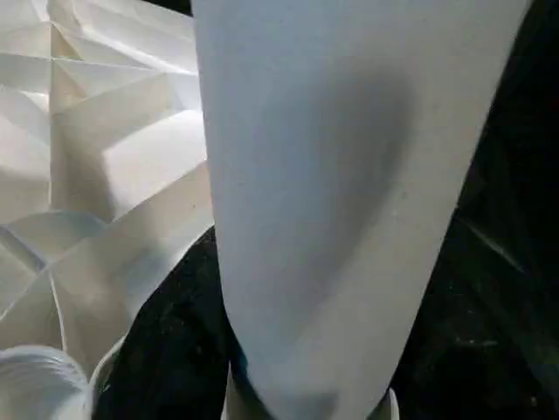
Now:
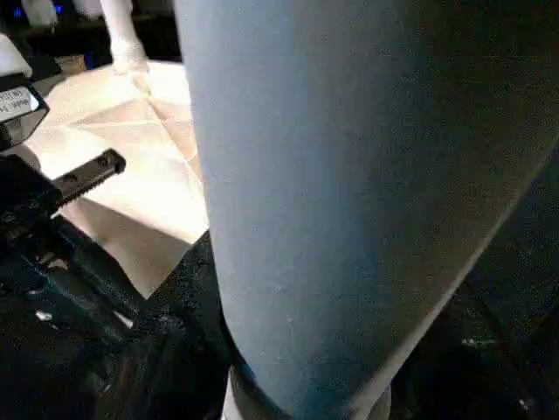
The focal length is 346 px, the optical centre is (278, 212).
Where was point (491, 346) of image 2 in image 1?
on the gripper
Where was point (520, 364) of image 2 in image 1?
on the gripper
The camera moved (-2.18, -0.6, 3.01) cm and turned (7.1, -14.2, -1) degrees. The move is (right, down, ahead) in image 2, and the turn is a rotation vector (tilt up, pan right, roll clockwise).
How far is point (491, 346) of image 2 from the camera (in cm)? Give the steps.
In image 1: it moves with the camera, so can't triangulate
Estimated depth ≈ 6.7 cm
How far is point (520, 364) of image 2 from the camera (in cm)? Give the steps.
In image 1: it moves with the camera, so can't triangulate
Estimated depth ≈ 6.4 cm
